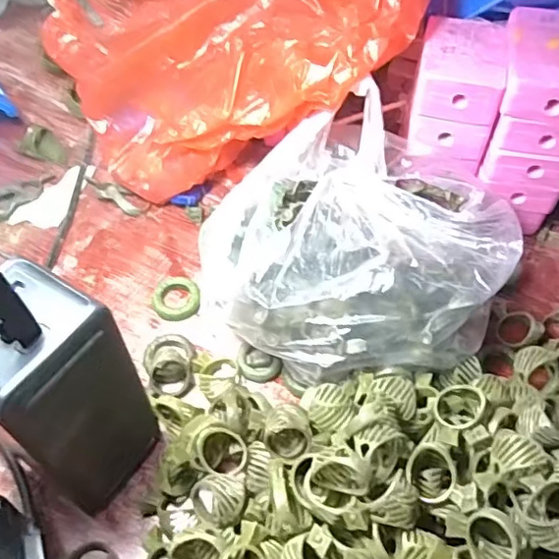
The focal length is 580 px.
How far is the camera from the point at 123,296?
0.386 metres

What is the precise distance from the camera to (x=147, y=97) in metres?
0.423

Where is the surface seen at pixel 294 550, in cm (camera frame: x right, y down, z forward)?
(0.7, 11.8, 25.9)

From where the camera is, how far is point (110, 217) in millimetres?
429

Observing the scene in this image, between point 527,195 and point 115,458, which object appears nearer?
point 115,458

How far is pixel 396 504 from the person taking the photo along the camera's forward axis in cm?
25.7

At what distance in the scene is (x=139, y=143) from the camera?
1.401 feet

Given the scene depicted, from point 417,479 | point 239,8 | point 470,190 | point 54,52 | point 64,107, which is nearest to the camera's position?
point 417,479

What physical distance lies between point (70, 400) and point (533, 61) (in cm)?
30.0

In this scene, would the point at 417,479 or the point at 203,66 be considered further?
the point at 203,66

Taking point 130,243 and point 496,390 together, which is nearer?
point 496,390

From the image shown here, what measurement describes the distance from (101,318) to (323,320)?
114mm

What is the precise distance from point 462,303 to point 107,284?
0.228 m

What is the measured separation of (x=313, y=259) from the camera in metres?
0.317

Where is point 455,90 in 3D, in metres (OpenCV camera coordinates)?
(0.103, -0.110, 0.333)

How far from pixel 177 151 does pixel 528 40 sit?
23.3cm

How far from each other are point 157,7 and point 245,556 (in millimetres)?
361

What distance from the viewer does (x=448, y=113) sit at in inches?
13.57

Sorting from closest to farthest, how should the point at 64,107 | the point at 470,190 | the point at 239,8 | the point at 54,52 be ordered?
the point at 470,190 < the point at 239,8 < the point at 54,52 < the point at 64,107

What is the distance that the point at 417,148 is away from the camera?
372 millimetres

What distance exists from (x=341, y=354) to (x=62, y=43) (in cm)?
32.8

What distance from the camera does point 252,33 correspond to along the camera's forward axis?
0.372 meters

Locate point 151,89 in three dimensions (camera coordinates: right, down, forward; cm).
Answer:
(-9.2, -13.7, 41.8)
